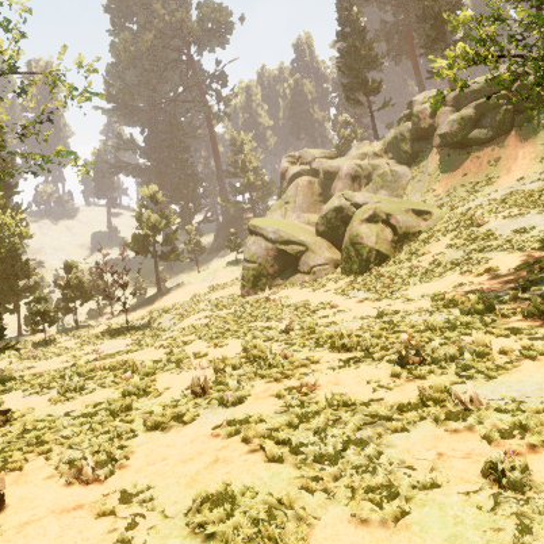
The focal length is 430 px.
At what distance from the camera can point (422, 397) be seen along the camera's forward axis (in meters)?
7.31

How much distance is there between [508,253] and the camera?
1627 centimetres

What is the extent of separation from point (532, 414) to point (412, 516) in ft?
8.52

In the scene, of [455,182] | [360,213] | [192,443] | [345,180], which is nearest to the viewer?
[192,443]

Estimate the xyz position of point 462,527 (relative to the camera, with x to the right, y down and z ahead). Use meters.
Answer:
(1.74, 2.32, 4.56)

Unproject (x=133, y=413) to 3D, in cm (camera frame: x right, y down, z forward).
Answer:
(-289, 285, 922)

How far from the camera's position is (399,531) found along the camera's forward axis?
15.3ft

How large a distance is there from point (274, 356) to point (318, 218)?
1782 cm

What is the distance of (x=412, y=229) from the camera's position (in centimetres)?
2436

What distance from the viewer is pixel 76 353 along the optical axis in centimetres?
2484

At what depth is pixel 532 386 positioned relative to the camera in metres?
7.29

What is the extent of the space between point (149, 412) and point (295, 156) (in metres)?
40.0

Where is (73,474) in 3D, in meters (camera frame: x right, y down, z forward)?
(-2.91, 2.90, 6.58)

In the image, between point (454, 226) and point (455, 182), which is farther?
point (455, 182)

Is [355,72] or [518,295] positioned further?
[355,72]

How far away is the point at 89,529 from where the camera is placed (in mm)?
5428

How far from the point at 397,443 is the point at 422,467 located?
66cm

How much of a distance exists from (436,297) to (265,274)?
15099 millimetres

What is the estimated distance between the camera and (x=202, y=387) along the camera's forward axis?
10.1m

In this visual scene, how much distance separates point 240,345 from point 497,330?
7487 mm

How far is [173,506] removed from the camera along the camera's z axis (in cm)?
560

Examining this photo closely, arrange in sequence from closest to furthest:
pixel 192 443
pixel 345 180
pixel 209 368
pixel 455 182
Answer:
pixel 192 443
pixel 209 368
pixel 455 182
pixel 345 180

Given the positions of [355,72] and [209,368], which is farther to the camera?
[355,72]
